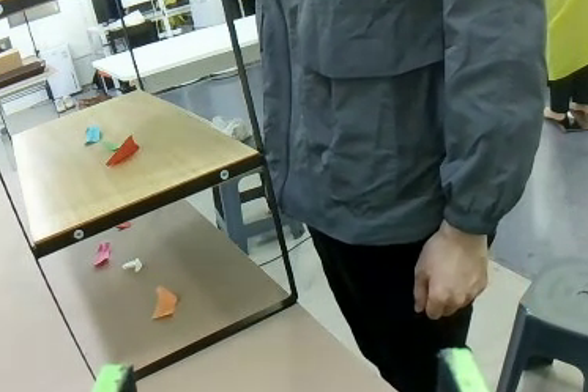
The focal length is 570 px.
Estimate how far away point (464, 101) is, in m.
0.472
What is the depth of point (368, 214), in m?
0.646
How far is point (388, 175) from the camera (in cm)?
60.9
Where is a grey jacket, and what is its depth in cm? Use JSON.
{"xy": [405, 52], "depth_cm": 53.9}
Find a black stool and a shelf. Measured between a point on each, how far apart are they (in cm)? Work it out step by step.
Black stool: at (571, 306), depth ≈ 104.9 cm
Shelf: at (155, 170), depth ≈ 49.5 cm
Offset in the image plane ≈ 77.0 cm
Depth offset = 104.9 - 49.5 = 55.4 cm
Straight-line distance = √(offset in the image plane² + depth offset²) = √(77.0² + 55.4²) = 94.9 cm
